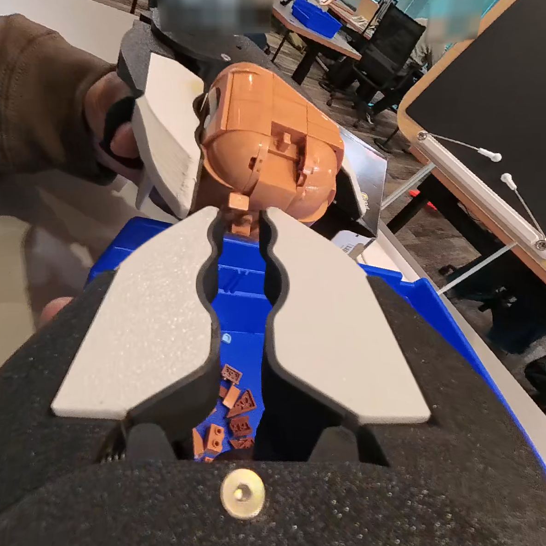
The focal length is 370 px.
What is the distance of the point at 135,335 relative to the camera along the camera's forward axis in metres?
0.077

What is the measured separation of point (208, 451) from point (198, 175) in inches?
7.95

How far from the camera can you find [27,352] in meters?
0.071

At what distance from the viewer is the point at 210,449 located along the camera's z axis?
26.0 centimetres

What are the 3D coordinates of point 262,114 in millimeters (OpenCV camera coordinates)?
(-5, -62, 136)

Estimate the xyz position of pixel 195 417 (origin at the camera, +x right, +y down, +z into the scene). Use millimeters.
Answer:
(-16, 28, 77)

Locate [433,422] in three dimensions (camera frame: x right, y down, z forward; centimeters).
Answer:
(2.7, 2.5, 6.9)

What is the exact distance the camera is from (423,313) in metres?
0.357

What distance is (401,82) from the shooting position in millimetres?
3784

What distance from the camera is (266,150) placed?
133 mm

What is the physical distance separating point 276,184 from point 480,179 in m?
0.426

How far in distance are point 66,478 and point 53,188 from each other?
34.3 centimetres

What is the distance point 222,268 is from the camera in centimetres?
25.7

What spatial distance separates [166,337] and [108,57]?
0.616 meters

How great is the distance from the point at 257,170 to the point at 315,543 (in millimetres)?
110

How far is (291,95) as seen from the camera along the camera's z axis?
150mm

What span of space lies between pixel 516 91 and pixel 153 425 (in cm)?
55.2

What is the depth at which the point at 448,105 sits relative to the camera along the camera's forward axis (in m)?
0.489
